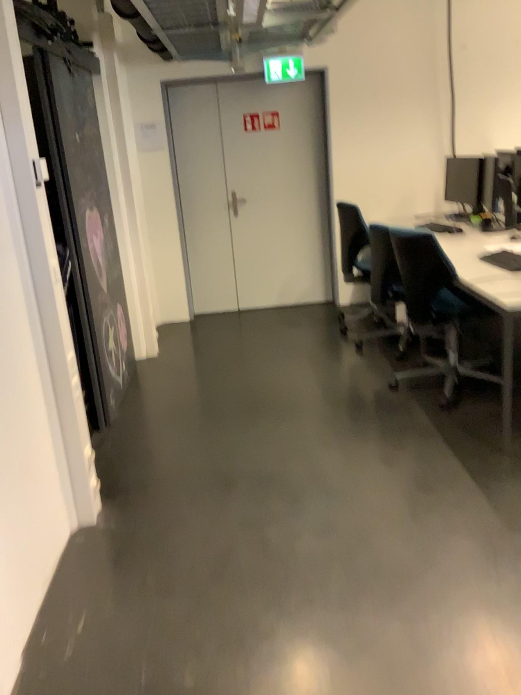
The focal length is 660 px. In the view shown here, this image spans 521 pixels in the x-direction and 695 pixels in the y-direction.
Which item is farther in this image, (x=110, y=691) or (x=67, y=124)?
(x=67, y=124)

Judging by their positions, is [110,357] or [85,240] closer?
[85,240]

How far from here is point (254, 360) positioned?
458cm

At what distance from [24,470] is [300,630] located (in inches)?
42.3

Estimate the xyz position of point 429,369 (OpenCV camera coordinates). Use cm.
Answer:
(102, 13, 398)

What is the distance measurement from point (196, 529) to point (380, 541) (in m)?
0.74

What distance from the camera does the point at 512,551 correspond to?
2394mm

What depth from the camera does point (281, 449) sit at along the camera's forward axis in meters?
3.30

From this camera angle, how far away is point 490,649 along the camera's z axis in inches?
77.9

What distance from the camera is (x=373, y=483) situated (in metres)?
2.92

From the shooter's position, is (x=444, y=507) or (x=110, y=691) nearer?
(x=110, y=691)

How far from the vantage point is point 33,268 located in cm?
248

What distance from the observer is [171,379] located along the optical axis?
14.3 ft

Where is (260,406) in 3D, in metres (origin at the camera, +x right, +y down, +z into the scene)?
(0.00, 0.34, 3.83)

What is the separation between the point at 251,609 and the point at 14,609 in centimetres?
76

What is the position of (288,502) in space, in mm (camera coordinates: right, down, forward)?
(119, 661, 2838)

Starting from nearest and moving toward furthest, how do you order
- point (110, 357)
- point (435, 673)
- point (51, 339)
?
point (435, 673)
point (51, 339)
point (110, 357)

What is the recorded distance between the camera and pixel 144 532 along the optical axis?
2.71 metres

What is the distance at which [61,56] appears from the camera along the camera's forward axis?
3847mm

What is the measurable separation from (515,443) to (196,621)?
175 cm

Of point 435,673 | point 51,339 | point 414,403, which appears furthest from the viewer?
point 414,403

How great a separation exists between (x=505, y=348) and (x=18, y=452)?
210 centimetres

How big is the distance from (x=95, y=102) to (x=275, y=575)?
3.08 meters
